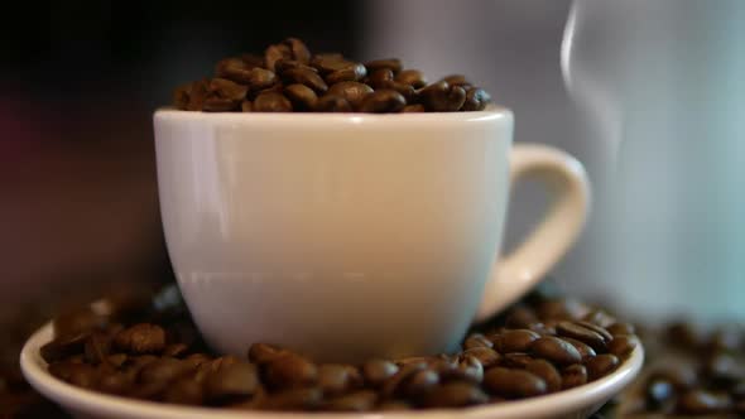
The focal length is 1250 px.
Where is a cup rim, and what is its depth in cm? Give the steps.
Location: (335, 118)
Edges: (153, 115), (512, 118)
Span in the image = √((512 − 153)² + (118 − 115)²) = 359 px
Physical span ≈ 6.4 cm
Distance = focal length × physical span / span in the image = 1250 × 6.4 / 359 = 22.3 cm
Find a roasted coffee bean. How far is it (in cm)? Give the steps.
Location: (455, 395)
Edges: (422, 398), (485, 394)
Span in the image = √((485 − 422)² + (398 − 394)²) = 63 px
Physical span ≈ 1.0 cm
Distance = focal length × physical span / span in the image = 1250 × 1.0 / 63 = 19.8 cm
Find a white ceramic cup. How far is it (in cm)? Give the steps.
Location: (355, 225)
Edges: (166, 229), (582, 221)
Span in the image = √((582 − 166)² + (229 − 221)²) = 416 px
Physical span ≈ 7.8 cm
Distance = focal length × physical span / span in the image = 1250 × 7.8 / 416 = 23.4 cm
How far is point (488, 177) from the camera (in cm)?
24.4
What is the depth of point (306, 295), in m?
0.23
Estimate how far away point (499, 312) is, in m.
0.29
